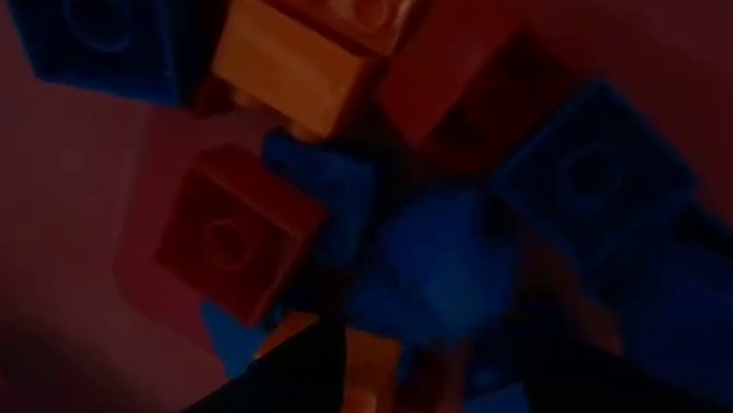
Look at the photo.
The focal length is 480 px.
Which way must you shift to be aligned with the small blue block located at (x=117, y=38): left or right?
Left.
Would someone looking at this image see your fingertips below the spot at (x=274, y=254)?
Yes.
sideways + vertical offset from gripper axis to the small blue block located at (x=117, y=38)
7.0 cm left and 6.3 cm up.
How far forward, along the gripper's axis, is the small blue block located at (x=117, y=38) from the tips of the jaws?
Around 1.6 cm.
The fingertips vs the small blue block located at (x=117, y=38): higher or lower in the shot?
Lower.
